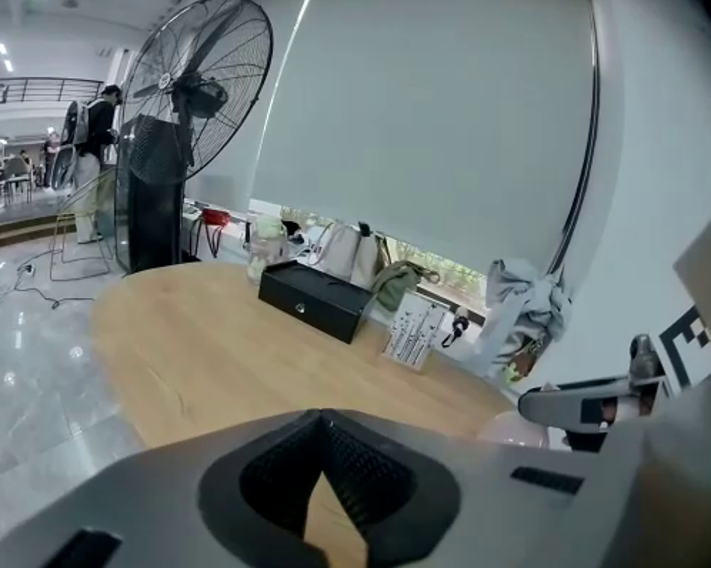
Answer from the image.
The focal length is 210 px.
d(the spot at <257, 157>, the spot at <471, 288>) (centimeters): 151
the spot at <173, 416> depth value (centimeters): 16
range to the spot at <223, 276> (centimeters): 52
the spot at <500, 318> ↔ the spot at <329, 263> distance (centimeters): 72
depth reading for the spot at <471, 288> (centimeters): 114
